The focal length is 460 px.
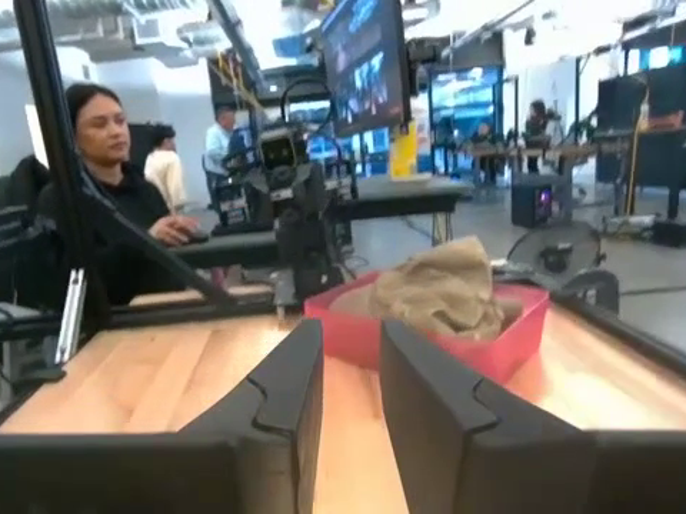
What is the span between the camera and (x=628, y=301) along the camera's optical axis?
2.98m

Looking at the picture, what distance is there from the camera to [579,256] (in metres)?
2.93

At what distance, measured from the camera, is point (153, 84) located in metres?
4.75

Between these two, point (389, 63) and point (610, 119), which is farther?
point (610, 119)

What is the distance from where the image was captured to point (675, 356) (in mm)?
508

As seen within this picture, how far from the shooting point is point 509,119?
5296 millimetres

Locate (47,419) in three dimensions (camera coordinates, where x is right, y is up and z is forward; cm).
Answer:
(-32.7, -18.0, 48.6)

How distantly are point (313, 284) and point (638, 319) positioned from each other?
8.655 ft

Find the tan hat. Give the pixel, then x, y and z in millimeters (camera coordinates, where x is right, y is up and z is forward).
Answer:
(442, 291), at (113, -40, 541)

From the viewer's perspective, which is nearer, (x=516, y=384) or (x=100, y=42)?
(x=516, y=384)

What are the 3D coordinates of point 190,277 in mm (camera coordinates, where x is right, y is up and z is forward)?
(-260, -35, 773)

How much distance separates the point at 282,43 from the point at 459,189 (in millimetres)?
4481

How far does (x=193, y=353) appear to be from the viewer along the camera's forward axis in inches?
24.87

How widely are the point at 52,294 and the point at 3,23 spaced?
15.100ft

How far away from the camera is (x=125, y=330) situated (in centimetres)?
74.3

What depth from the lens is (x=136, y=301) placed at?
0.88 metres

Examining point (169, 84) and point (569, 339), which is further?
point (169, 84)

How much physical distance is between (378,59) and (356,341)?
74.1cm
